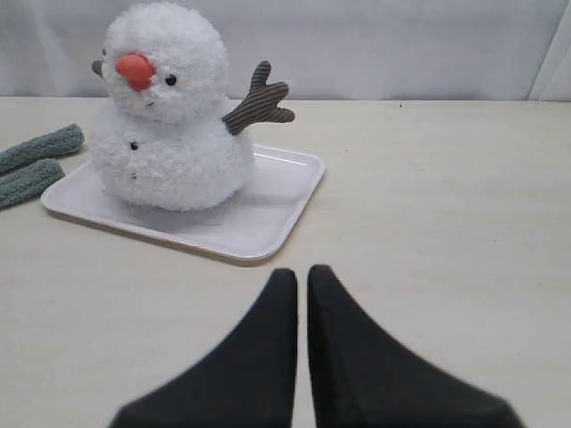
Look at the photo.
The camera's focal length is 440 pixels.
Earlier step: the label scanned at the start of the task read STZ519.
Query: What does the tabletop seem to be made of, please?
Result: Light-coloured wood or wood laminate.
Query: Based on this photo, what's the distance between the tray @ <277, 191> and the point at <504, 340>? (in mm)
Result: Around 254 millimeters
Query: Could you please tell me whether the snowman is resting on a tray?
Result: Yes, it is.
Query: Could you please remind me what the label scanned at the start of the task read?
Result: The label read STZ519.
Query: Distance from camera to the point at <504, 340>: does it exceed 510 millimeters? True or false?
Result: False
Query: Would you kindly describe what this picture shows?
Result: A fluffy white toy snowman with a red nose sits on a white tray on a pale tabletop, with grey-green fabric-like pieces to its left and dark gripper fingers in the foreground.
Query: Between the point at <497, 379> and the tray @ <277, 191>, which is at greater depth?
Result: The tray @ <277, 191>
